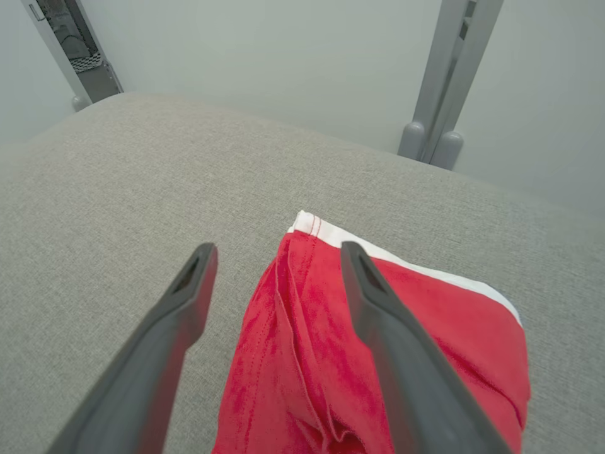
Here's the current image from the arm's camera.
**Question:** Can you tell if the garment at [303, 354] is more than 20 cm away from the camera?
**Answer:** no

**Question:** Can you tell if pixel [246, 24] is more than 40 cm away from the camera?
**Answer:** yes

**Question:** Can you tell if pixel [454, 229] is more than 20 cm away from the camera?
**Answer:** yes

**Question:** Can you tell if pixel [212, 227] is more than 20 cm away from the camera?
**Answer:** yes

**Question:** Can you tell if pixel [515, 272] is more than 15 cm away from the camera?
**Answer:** yes

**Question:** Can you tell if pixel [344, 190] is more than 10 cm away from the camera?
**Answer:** yes

